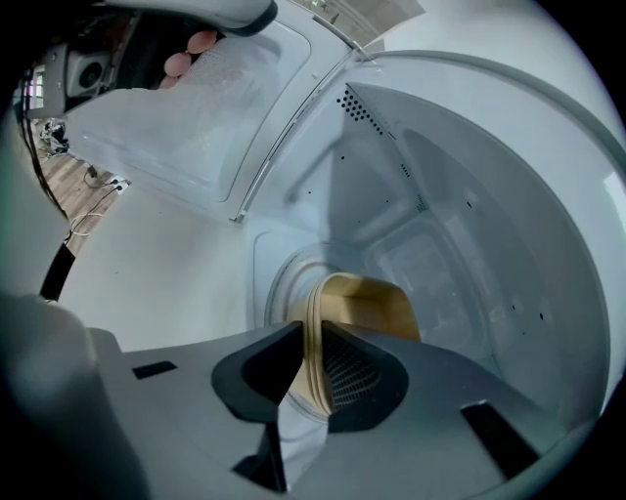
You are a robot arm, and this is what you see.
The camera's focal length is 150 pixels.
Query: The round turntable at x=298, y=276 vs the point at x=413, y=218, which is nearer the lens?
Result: the round turntable at x=298, y=276
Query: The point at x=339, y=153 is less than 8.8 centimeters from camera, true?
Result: No
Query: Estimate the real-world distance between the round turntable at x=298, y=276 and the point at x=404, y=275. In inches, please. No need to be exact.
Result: Somewhere around 9 inches.
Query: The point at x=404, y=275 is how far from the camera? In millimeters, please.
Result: Estimated at 278 millimeters.
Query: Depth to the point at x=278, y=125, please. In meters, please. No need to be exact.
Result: 0.11 meters from the camera.
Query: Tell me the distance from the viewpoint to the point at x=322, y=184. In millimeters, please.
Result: It's roughly 193 millimeters from the lens.
